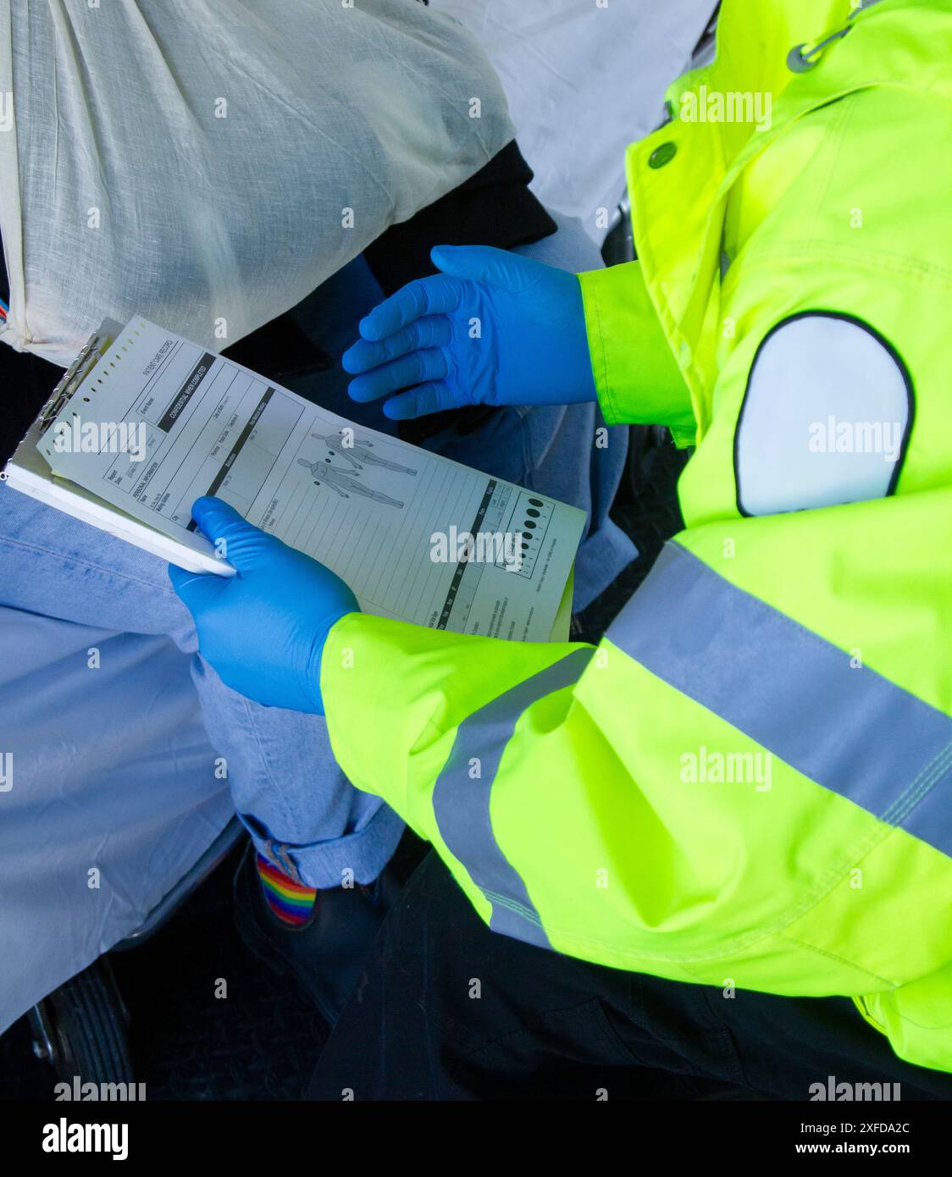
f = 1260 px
Tell me the distance between the camera and the rainbow striped sock seen at (285, 895). Answer in centimeters. 95.2
For the log: distance between pixel (830, 944) and the neon yellow jacket sleeve seen at (633, 353)? Answer in centimeters. 39.9
How far back from the lens is the black shoe seen at (318, 938)? Answer in centimeters. 94.3
